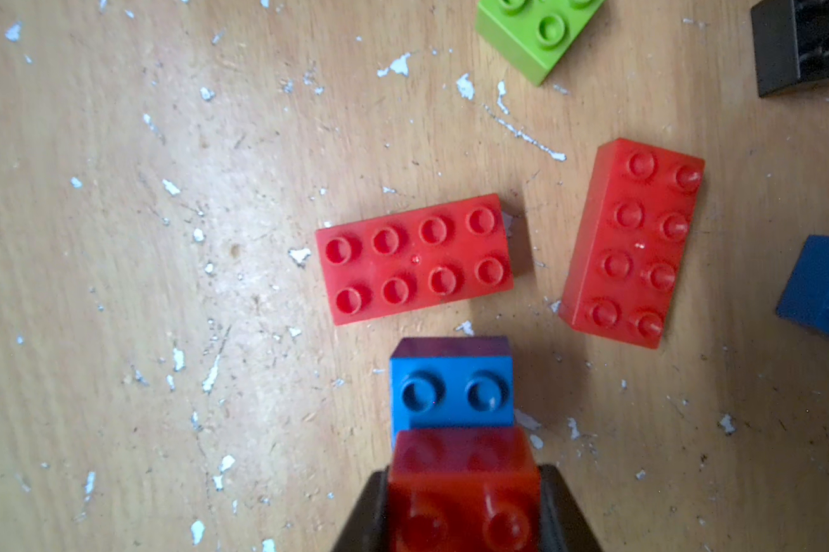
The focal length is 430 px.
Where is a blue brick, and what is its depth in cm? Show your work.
Pixel: (452, 394)
Opposite edges: (390, 388), (512, 384)
Apparent span = sqrt((512 - 390)^2 + (388 - 384)^2) = 122 px
True span ≈ 2.9 cm
Distance = focal length * true span / apparent span = 430 * 2.9 / 122 = 10.2 cm
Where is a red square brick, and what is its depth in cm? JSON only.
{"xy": [461, 532], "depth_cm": 7.8}
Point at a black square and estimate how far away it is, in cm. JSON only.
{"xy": [821, 31], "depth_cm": 14.1}
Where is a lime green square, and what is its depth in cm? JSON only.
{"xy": [541, 1], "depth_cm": 13.8}
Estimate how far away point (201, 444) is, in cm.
16.7
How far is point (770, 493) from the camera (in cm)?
17.1
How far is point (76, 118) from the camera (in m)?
0.157
